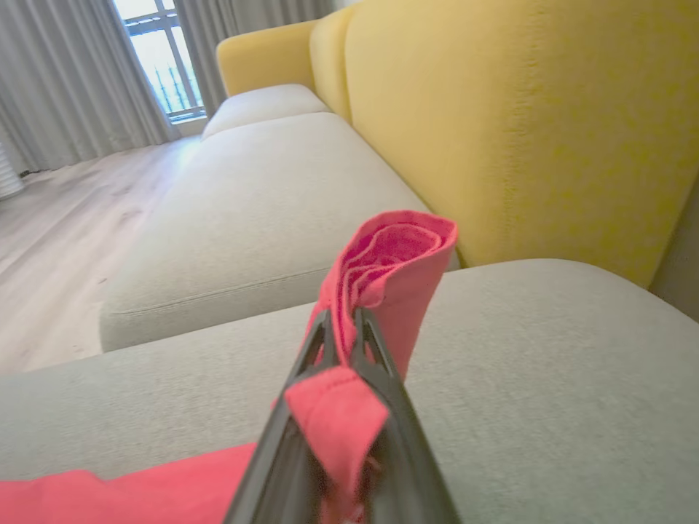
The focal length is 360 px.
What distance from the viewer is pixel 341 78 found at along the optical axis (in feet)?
4.808

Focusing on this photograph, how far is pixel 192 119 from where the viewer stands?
11.009 feet

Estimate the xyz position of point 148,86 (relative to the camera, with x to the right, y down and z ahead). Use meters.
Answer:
(-1.724, -1.504, 3.102)

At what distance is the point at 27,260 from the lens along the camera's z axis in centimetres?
154.4

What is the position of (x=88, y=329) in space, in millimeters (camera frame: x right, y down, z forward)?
(-791, 203, 1038)

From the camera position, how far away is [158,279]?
1.696 feet

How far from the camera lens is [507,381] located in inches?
10.23

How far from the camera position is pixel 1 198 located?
99.70 inches

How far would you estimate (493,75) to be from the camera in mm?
439

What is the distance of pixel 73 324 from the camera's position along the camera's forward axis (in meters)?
1.069

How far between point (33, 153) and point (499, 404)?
14.031ft

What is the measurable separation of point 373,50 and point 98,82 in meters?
3.201

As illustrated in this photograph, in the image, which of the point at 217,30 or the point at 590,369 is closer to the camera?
the point at 590,369

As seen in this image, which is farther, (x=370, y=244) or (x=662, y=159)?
(x=662, y=159)

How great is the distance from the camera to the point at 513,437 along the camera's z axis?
22.1 cm

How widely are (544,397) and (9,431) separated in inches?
16.87

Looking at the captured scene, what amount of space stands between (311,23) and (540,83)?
95.63 inches

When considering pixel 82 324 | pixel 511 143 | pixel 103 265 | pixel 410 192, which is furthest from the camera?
pixel 103 265

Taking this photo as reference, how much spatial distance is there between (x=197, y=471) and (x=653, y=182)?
0.606 meters

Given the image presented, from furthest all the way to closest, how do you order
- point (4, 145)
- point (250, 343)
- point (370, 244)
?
point (4, 145) → point (250, 343) → point (370, 244)

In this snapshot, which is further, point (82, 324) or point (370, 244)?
point (82, 324)

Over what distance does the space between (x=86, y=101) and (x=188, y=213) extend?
11.093 feet

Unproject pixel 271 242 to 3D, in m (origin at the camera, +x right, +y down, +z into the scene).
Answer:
(-0.118, -0.029, 0.545)
